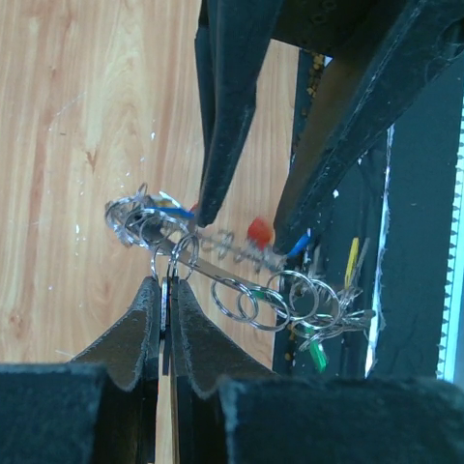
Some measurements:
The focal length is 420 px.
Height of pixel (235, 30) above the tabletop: 297 mm
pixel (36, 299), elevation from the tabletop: 0 mm
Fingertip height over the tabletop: 256 mm
